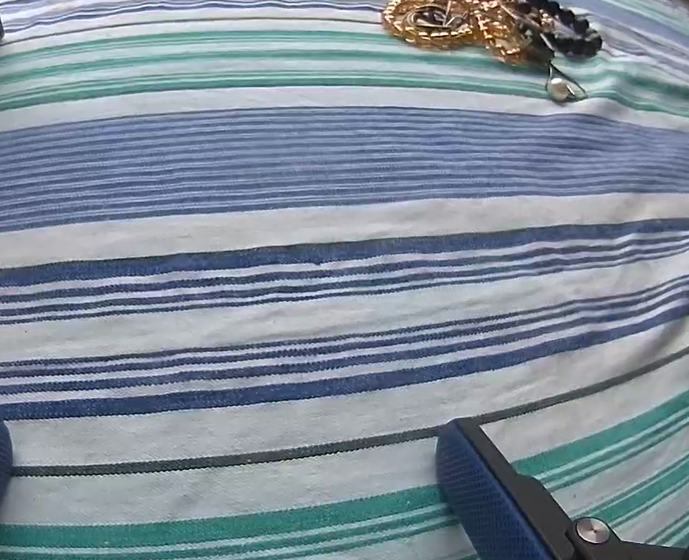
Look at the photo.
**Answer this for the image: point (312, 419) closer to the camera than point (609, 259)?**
Yes

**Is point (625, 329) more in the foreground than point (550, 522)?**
No

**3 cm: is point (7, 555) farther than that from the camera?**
Yes

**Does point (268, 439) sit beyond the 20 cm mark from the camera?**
No

